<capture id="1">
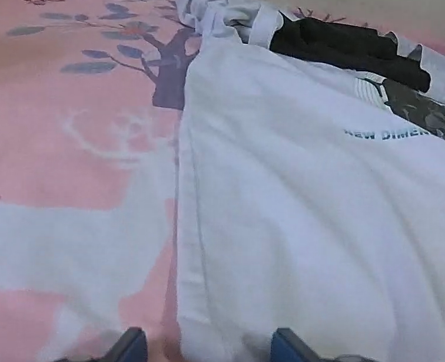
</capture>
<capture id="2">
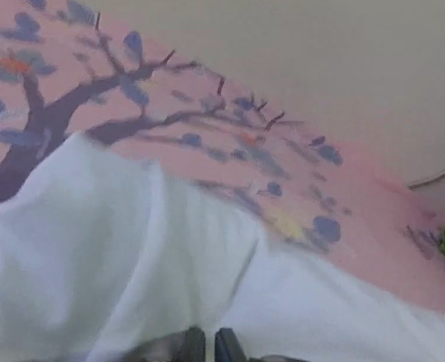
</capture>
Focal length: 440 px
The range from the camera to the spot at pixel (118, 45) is 18 inches.
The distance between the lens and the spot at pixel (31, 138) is 9 inches.
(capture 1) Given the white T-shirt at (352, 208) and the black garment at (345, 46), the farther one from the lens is the black garment.
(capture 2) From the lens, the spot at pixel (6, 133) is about 9 inches away.
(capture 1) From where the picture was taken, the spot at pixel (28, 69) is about 12 inches away.
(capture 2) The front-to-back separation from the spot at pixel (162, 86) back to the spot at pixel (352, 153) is 7 inches.
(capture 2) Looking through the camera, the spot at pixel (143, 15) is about 19 inches away.
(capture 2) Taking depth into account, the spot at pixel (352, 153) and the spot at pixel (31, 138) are 18 inches apart.
